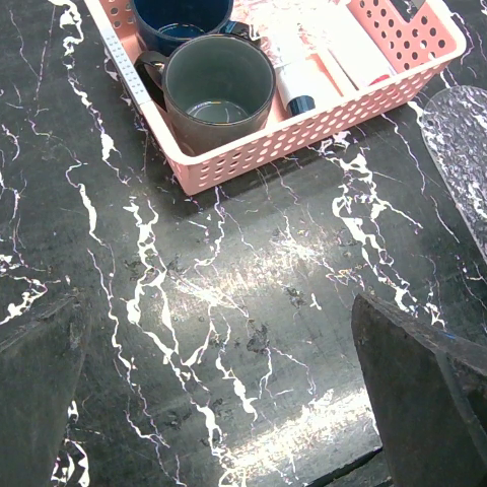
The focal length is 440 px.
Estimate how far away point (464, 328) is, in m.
0.401
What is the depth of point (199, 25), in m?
0.436
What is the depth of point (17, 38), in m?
0.447
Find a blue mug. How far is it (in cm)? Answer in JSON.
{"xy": [174, 20], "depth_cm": 43.4}
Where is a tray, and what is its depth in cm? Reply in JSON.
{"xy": [422, 43], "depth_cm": 42.8}
